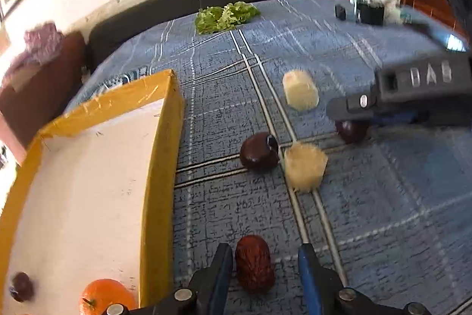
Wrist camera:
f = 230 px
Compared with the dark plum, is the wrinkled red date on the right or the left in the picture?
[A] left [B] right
A
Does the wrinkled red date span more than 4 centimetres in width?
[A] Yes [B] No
B
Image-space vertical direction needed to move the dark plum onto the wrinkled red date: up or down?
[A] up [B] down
B
